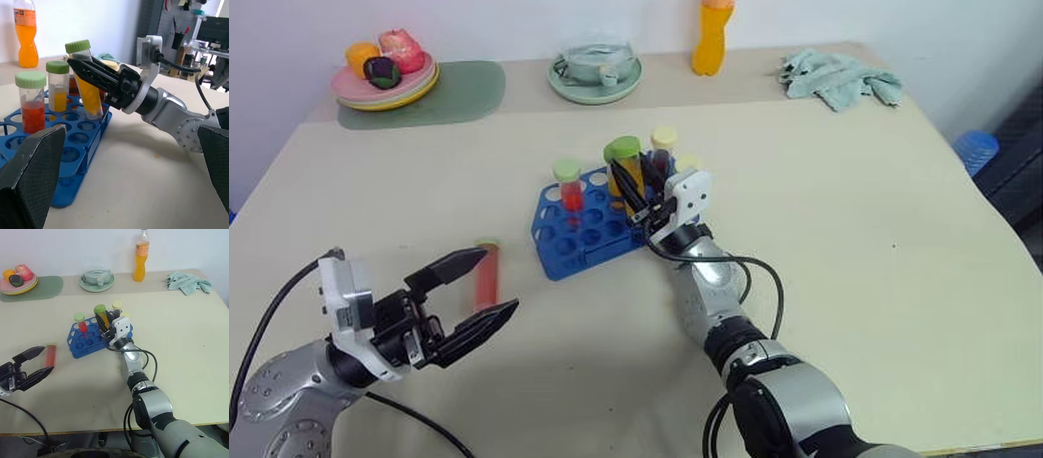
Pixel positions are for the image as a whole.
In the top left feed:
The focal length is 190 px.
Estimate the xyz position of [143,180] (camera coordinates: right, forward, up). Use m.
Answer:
(0.038, 0.245, -0.086)

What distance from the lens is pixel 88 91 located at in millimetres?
274

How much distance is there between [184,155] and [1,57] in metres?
0.63

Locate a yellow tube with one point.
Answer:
(58, 89)

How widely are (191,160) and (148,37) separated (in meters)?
0.20

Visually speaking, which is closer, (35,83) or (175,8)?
(35,83)

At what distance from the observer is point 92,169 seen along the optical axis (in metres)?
0.25

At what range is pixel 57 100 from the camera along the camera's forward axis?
0.938ft

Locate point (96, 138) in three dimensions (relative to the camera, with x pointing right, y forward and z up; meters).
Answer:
(-0.026, 0.265, -0.034)

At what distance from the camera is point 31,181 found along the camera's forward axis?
0.209 ft

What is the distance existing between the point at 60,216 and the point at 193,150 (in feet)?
0.67

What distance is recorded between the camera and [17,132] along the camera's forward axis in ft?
0.76

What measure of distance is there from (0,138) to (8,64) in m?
0.49

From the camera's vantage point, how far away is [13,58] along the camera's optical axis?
0.65 metres

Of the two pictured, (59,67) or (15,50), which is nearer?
(59,67)

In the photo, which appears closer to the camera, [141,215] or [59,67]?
[141,215]

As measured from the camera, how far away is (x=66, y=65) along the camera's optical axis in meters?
0.27

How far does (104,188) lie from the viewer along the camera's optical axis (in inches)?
8.81
